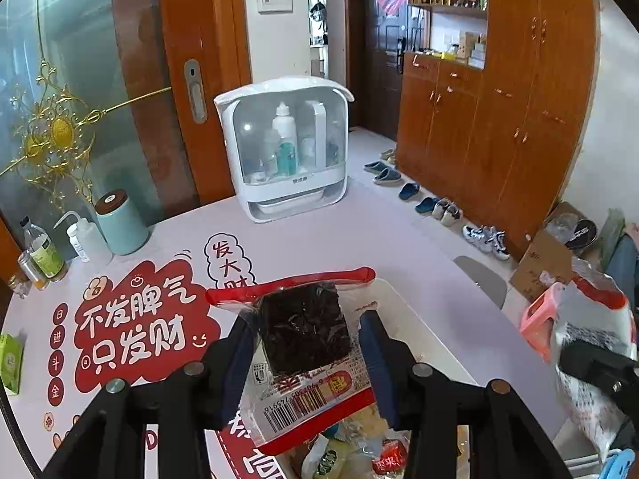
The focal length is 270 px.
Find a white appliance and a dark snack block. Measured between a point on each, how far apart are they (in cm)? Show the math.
White appliance: at (282, 174), depth: about 55.6 cm
Dark snack block: at (304, 335), depth: about 10.9 cm
Gap in the image plane: about 19.4 cm
Depth gap = 55.6 - 10.9 = 44.7 cm
Distance = sqrt(gap in the image plane^2 + depth gap^2) = sqrt(19.4^2 + 44.7^2) = 48.7 cm
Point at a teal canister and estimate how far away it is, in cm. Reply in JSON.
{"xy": [124, 229], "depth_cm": 52.2}
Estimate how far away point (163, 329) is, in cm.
42.1
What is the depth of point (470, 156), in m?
1.500
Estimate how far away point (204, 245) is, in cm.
57.4
